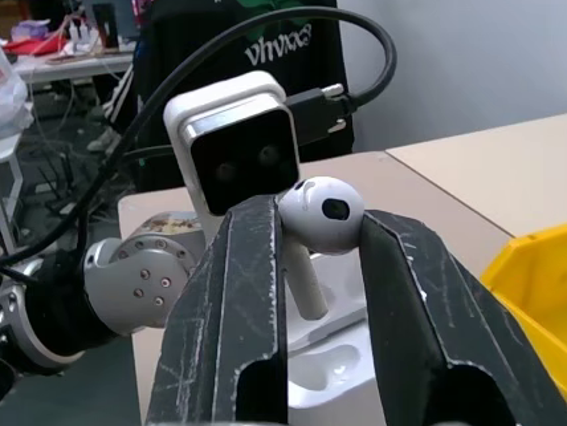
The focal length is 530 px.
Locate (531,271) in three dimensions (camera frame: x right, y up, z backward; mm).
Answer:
(183, -43, -388)

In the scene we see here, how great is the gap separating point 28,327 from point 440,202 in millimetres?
462

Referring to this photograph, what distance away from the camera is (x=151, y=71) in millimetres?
997

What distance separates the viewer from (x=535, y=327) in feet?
1.14

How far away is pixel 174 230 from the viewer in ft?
0.93

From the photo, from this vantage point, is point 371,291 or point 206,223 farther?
point 206,223

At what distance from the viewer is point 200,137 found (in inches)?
7.10

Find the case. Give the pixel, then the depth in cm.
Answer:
[322,351], 38.7 cm

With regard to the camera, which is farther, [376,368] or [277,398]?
[376,368]

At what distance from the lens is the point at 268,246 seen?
0.08 m

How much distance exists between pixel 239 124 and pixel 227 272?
0.12 meters

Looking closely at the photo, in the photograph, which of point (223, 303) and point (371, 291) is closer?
point (223, 303)

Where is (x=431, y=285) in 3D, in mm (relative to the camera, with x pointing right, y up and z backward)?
(19, -9, -69)

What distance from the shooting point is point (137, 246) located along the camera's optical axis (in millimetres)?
284

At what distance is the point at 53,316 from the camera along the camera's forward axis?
0.956 feet

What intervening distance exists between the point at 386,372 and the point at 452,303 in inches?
0.68

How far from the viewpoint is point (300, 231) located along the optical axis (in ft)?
0.33

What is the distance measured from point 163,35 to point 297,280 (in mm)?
932
